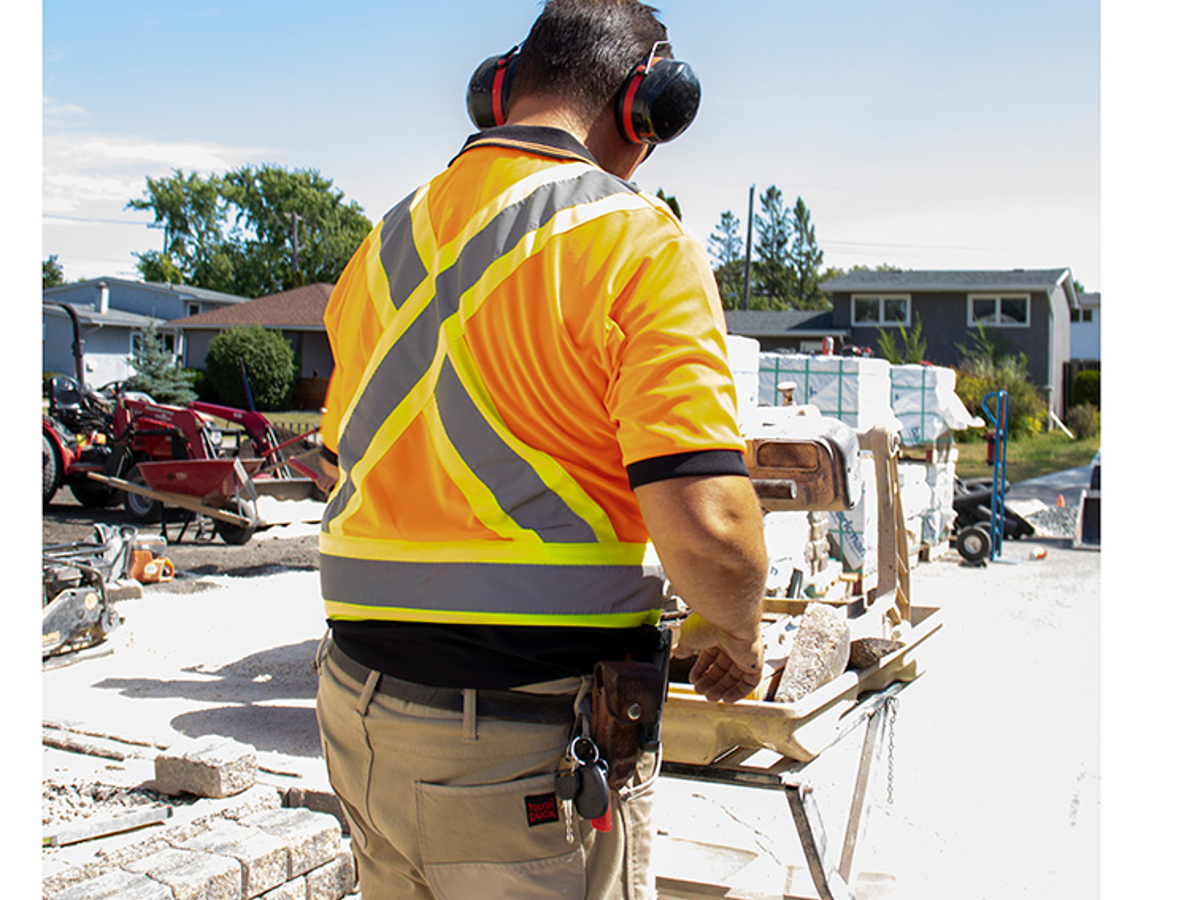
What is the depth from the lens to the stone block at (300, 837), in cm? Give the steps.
Opposite edges: (242, 822), (338, 822)
Real size across the line of sight ≈ 31.6 cm
Size in pixels = 338 - 242 = 96 px
Focal length ≈ 1210 px
Depth = focal length · real size / size in pixels = 1210 · 31.6 / 96 = 398.3 cm
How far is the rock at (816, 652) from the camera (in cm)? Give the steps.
Opposite edges: (827, 604), (794, 702)
Real size across the line of sight ≈ 26.3 cm
Size in pixels = √((827 - 794)² + (702 - 604)²) = 103 px
Depth = focal length · real size / size in pixels = 1210 · 26.3 / 103 = 309.0 cm
